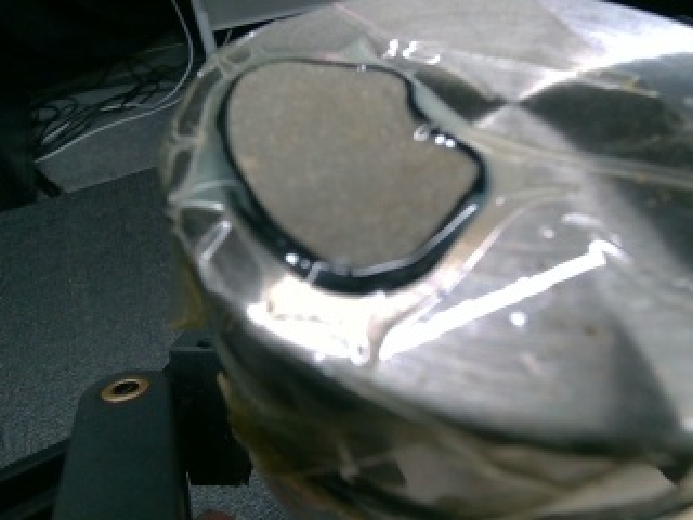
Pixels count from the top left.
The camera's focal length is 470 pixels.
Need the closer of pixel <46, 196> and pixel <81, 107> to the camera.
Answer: Pixel <46, 196>
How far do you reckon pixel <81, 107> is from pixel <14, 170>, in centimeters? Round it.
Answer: ~54 centimetres
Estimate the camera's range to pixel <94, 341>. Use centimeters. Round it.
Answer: ~19 centimetres
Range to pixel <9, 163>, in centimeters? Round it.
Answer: ~146 centimetres
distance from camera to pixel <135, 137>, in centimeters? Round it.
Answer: ~177 centimetres
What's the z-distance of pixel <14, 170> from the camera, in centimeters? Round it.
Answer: ~147 centimetres
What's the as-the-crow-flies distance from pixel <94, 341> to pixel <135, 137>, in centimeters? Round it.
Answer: ~178 centimetres
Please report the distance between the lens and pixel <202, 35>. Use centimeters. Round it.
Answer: ~182 centimetres
